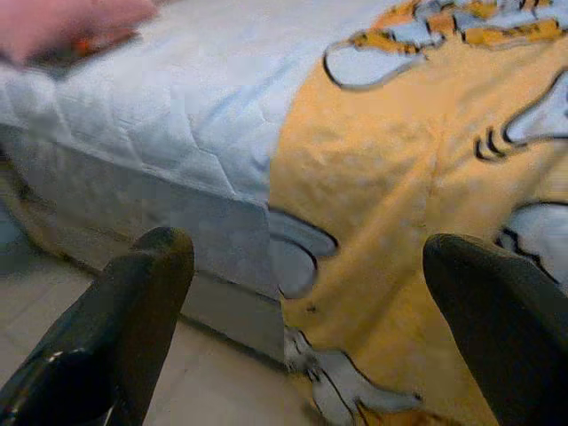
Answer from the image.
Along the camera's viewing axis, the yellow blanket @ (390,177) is 12.5 in out.
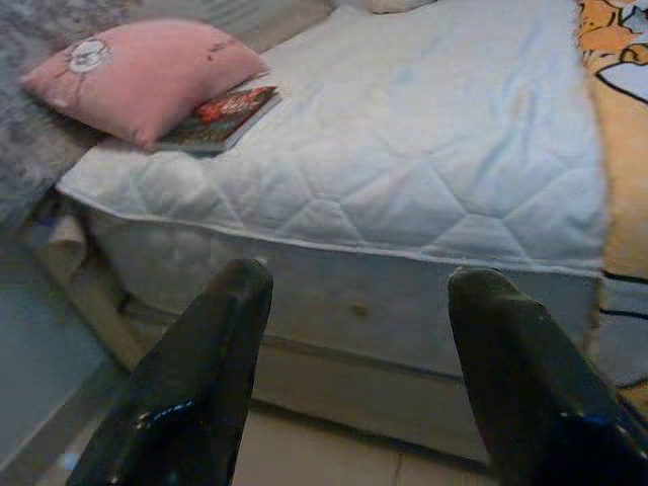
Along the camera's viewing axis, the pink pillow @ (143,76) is 25.9 in out.
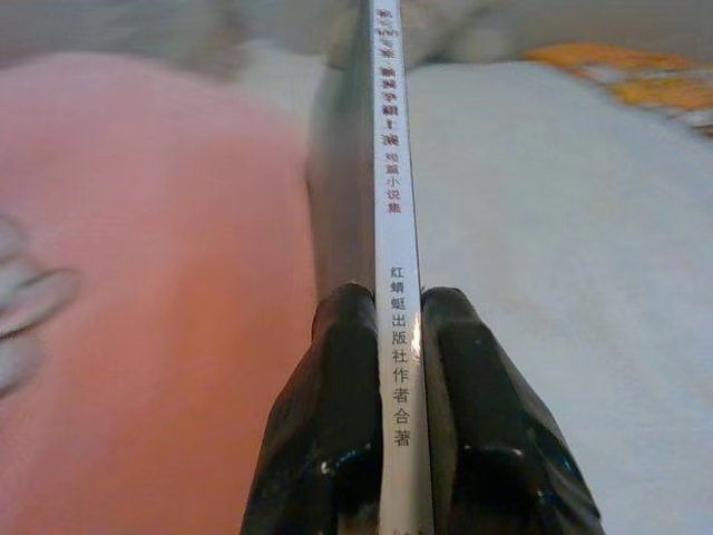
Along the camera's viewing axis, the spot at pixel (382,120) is 4.1 in out.
